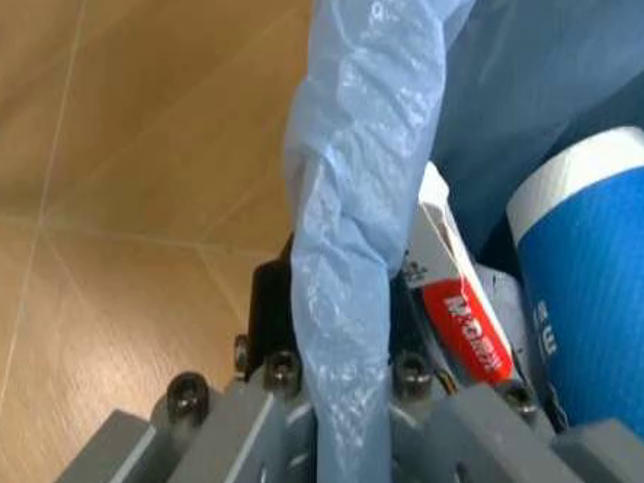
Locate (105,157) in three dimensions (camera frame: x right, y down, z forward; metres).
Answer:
(-0.287, -0.084, 0.610)

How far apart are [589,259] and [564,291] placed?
0.41 inches

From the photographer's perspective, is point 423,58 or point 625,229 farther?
point 625,229

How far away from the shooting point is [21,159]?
587 millimetres

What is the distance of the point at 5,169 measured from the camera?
57.9cm

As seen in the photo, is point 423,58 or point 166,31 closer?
point 423,58

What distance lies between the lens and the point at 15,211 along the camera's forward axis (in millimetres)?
568

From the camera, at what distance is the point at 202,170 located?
63.0cm

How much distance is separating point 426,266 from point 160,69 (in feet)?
2.02

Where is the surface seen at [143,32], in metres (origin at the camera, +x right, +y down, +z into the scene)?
(-0.257, -0.226, 0.667)

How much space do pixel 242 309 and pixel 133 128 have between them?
24.1 centimetres

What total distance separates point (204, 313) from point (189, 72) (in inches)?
10.45

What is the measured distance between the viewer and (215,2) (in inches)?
27.61

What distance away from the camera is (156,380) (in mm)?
549

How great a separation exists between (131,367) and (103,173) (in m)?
0.20

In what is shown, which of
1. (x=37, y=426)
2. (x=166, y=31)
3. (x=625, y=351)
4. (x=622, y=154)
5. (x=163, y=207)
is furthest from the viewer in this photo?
(x=166, y=31)

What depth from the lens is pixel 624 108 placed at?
7.62 inches

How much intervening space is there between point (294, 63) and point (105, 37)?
10.73 inches

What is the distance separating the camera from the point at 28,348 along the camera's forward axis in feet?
1.74

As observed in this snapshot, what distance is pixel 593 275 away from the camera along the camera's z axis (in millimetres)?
155

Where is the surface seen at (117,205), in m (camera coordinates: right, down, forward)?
(-0.266, -0.035, 0.596)

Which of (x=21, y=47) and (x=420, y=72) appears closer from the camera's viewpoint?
(x=420, y=72)

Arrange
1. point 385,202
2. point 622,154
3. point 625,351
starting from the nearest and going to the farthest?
point 385,202 < point 625,351 < point 622,154
